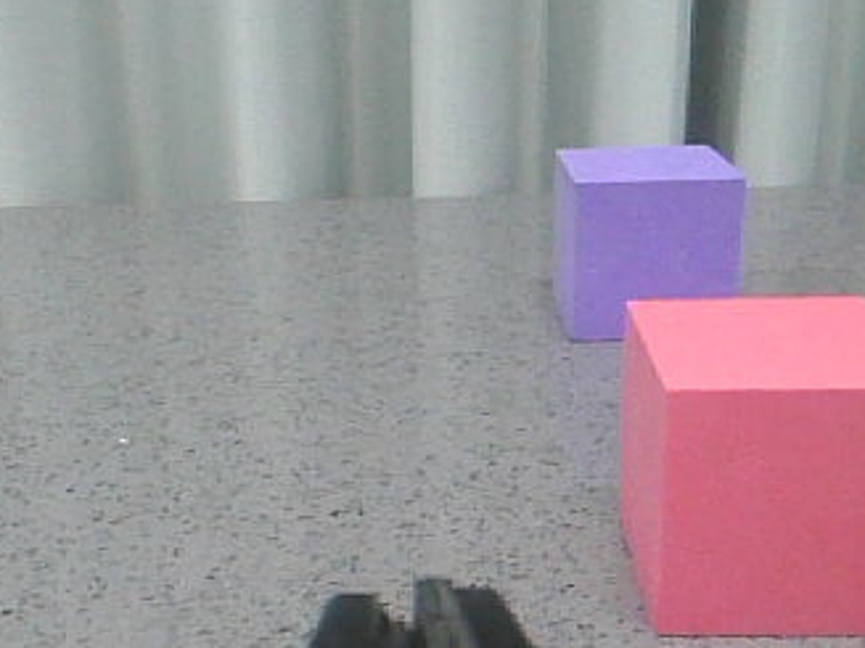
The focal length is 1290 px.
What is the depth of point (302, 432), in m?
0.41
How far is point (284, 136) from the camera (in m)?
0.70
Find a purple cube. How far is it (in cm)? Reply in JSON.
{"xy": [649, 215], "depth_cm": 46.3}
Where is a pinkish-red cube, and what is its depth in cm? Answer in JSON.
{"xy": [784, 416], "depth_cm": 27.5}
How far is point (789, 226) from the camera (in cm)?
62.8
